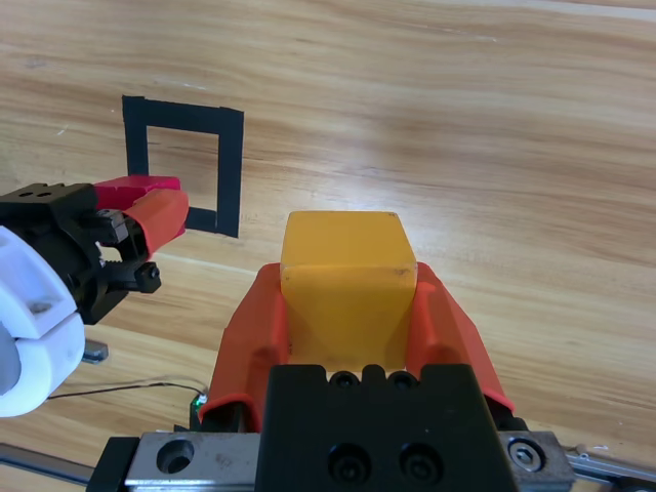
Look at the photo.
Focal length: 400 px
Between the tape rectangle @ (230, 163) and the yellow cube @ (345, 269), the greater distance from the camera belongs to the tape rectangle.
Relative to the camera, point (465, 281) sits at a depth of 0.316 metres.
In the real scene, the tape rectangle @ (230, 163) and point (253, 99) are separated by 0.052 metres, point to point.
The distance from the camera to point (645, 380) is 0.316 metres.
As the crow flies, point (343, 311) to the yellow cube @ (345, 269) is 0.015 metres.
The image puts point (560, 474) at a depth of 0.073 metres.
In this photo, of point (253, 99) and point (291, 394), the one closer to the camera is point (291, 394).
The straight-line distance between point (645, 380) and point (55, 216) is 0.416 metres.
